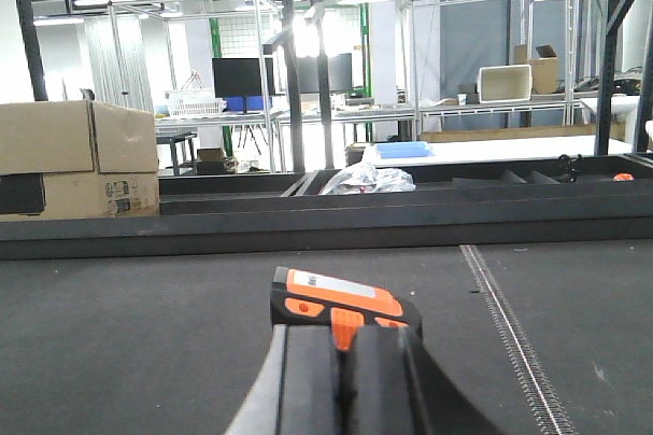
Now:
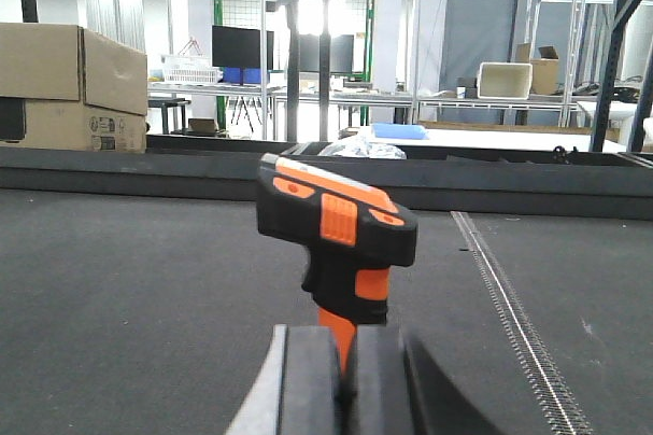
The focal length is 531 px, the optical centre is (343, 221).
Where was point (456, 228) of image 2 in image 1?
[466, 266]
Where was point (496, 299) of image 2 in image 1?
[509, 348]
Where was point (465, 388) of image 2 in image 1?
out of view
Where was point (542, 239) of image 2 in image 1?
[551, 271]
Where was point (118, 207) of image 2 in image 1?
[139, 271]
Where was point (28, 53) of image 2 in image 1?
[42, 130]
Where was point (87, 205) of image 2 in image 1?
[109, 271]
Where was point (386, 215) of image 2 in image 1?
[392, 319]
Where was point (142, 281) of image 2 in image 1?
[169, 356]
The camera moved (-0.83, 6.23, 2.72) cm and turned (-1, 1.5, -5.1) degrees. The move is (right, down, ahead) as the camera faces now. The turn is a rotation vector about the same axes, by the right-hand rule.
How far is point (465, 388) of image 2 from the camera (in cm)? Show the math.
Same point in image 1: out of view, so can't triangulate
Estimated depth ≈ 43.5 cm
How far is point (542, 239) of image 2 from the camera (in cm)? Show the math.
Same point in image 1: (551, 271)
Lens distortion: small
With the camera's turn undone = (551, 271) rotated by (1, -1.5, 5.1) degrees = (530, 279)
Shift in y = 279 - 239 = 40 px
Pixels from centre = 279 - 221 = 58 px
Depth = (focal length × move down - pixels from centre × move ahead) / shift = (531 × 6.23 - 58 × 2.72) / 40 = (3308.13 - 157.76) / 40 = 3150.37 / 40 = 78.8 cm
